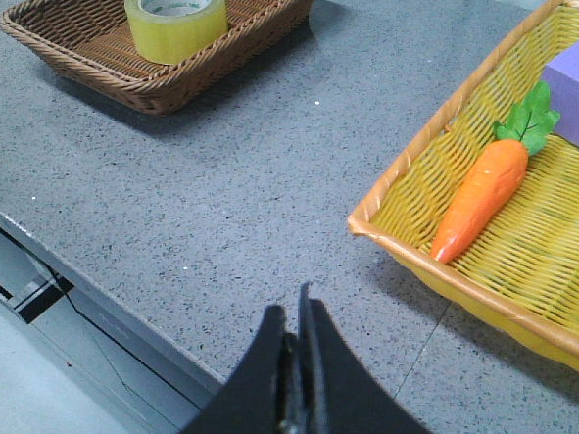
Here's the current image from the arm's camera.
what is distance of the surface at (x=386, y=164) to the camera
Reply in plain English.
44.7 centimetres.
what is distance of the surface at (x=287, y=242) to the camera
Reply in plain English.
38.7 centimetres.
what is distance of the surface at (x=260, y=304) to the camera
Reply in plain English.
35.0 centimetres.
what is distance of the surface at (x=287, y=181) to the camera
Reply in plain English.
43.3 centimetres.
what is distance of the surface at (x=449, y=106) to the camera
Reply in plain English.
40.1 centimetres.
